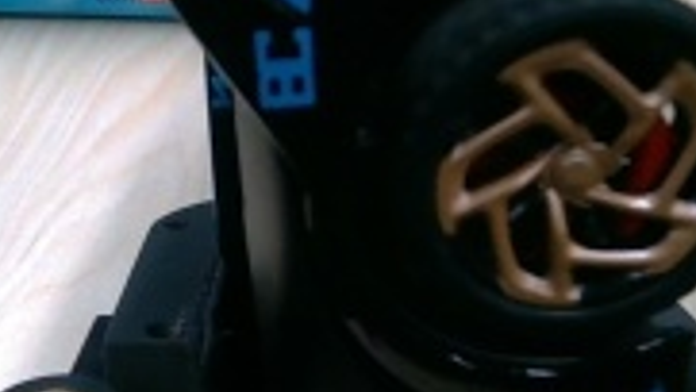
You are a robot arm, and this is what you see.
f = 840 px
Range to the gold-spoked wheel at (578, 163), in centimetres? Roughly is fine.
6 centimetres
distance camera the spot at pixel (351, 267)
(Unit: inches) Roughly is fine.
3 inches
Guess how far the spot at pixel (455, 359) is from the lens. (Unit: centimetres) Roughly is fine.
7 centimetres
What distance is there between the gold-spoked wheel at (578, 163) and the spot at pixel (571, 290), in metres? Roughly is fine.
0.01 metres
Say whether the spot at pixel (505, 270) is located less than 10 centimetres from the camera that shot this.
yes
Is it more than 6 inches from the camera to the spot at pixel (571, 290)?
no
